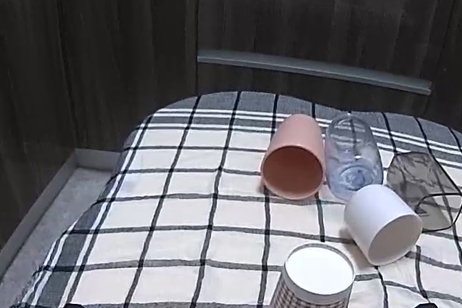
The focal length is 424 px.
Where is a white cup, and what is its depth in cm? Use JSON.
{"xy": [381, 222], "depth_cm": 39.3}
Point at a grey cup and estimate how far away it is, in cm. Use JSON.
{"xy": [422, 190], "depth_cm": 48.1}
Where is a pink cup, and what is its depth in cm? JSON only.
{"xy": [292, 168], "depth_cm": 49.8}
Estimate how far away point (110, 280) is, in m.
0.385
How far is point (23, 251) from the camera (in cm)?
101.1
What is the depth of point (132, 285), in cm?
38.3
